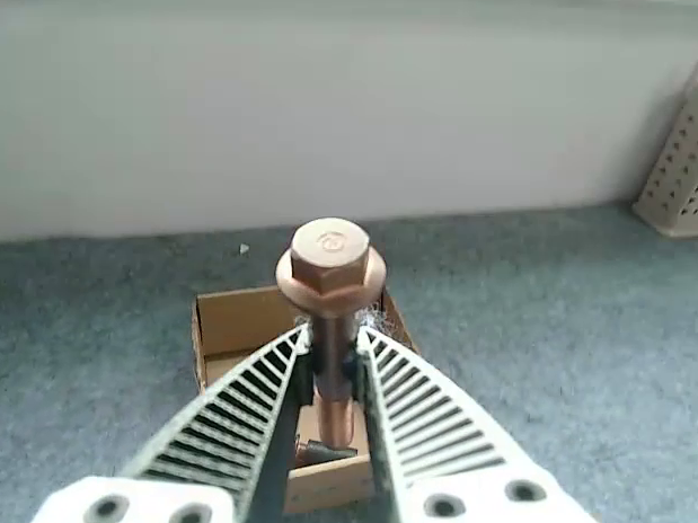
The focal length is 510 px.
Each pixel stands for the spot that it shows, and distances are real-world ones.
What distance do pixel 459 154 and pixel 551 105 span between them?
0.108 metres

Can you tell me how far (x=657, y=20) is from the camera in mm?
504

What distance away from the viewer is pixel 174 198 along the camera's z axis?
0.497 metres

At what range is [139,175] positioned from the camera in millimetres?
473

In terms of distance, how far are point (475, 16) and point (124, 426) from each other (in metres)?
0.439

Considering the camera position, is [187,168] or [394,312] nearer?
[394,312]

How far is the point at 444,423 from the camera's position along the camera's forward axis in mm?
93

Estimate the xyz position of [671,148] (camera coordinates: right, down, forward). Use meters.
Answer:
(0.375, -0.132, 0.593)

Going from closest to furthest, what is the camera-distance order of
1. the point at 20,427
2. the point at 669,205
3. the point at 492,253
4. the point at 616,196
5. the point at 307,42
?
the point at 20,427, the point at 307,42, the point at 492,253, the point at 669,205, the point at 616,196

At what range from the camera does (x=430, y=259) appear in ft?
1.747

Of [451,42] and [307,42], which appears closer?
[307,42]

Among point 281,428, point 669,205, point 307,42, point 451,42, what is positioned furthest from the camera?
point 669,205

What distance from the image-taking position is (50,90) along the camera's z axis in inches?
16.09

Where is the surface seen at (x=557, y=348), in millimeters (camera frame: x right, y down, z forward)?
(185, 78, 453)

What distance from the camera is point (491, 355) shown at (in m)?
0.439

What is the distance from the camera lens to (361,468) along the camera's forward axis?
0.997ft

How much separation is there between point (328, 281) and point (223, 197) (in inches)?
16.98

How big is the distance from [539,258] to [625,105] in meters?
0.195

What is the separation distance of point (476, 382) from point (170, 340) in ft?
0.823

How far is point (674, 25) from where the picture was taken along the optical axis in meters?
0.512

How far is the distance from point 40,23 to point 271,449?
414mm

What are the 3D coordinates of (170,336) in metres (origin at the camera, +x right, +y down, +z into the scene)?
(-0.146, 0.061, 0.418)

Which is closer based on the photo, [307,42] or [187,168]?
[307,42]
